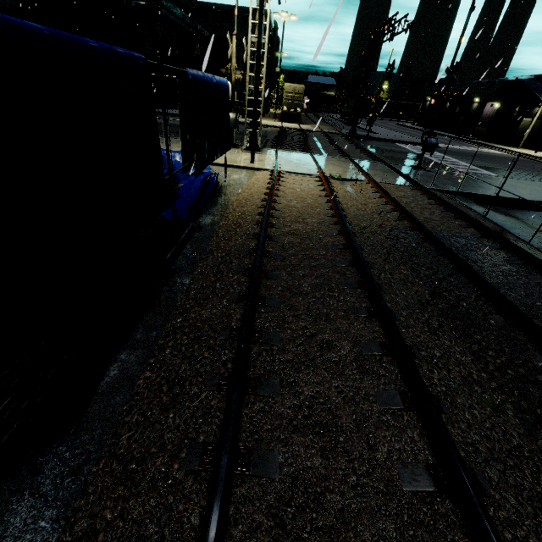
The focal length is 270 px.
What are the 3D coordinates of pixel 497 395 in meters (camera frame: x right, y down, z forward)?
(2.89, 1.58, 3.46)

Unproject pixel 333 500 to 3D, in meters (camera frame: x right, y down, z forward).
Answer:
(0.52, 1.93, 2.28)

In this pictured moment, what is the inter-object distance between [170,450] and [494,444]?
10.8 feet

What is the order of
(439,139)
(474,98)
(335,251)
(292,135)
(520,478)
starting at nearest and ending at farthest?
(520,478), (335,251), (292,135), (439,139), (474,98)

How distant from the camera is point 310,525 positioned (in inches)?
84.0

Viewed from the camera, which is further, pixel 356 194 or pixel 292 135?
pixel 292 135

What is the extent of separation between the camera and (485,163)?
22906 millimetres

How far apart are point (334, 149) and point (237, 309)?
1933 centimetres

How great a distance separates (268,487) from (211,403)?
93 cm

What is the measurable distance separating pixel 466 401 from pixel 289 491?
7.80 feet

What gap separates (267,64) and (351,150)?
56.7m

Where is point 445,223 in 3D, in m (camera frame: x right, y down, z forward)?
(5.45, -1.49, 8.45)

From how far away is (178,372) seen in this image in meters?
3.20

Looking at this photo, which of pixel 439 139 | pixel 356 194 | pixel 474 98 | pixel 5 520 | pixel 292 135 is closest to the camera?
pixel 5 520

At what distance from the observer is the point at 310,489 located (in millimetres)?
2328

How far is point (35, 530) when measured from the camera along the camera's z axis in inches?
81.4

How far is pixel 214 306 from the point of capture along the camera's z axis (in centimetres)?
417

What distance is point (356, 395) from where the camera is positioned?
123 inches

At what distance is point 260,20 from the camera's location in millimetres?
10008

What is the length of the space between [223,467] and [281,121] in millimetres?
38679

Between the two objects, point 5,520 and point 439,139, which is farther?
point 439,139

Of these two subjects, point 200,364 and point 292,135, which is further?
point 292,135

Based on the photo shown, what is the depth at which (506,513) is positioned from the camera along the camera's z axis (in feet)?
7.57
